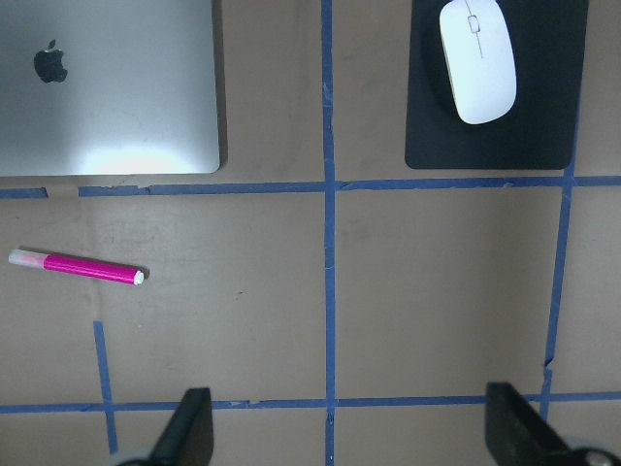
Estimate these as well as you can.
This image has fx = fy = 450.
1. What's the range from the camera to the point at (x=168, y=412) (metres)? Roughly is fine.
0.50 metres
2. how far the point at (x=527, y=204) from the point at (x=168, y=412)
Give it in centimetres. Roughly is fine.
44 centimetres
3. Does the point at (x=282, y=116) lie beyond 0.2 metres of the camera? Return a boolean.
true
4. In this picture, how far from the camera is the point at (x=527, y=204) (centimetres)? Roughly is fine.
45 centimetres
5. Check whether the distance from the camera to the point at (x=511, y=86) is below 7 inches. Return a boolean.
false
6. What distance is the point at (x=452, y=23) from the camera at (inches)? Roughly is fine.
16 inches
